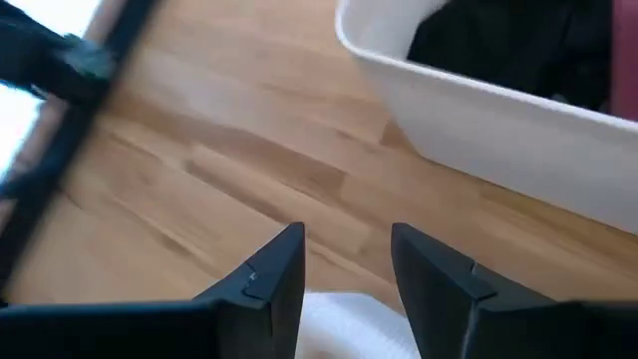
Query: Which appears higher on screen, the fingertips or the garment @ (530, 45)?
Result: the garment @ (530, 45)
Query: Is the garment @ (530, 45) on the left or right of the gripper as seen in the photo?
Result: right
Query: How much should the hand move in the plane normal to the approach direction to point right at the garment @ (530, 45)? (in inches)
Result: right: 4.6 in, up: 2.5 in
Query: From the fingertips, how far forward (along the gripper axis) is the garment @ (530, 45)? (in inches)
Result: 4.8 in
